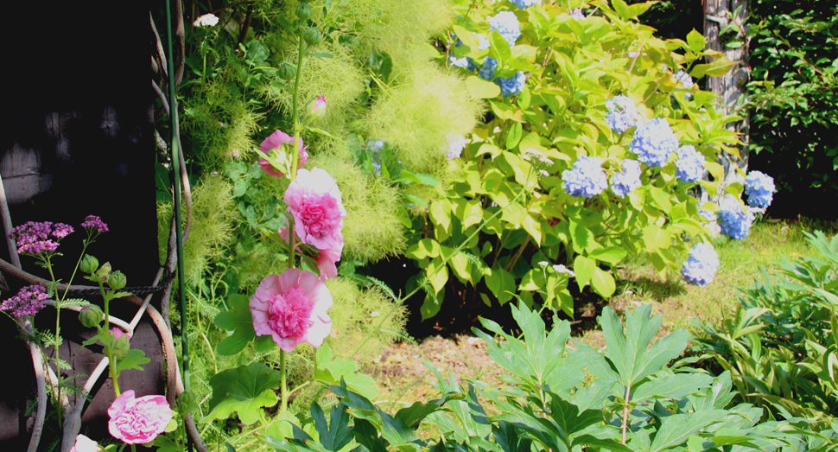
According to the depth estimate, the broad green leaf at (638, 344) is 66.1 centimeters from the camera.
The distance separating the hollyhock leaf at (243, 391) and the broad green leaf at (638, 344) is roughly 52.5 centimeters.
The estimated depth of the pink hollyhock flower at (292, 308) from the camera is 80.9 centimeters.
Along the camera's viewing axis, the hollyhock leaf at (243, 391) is 87.9 centimeters out.
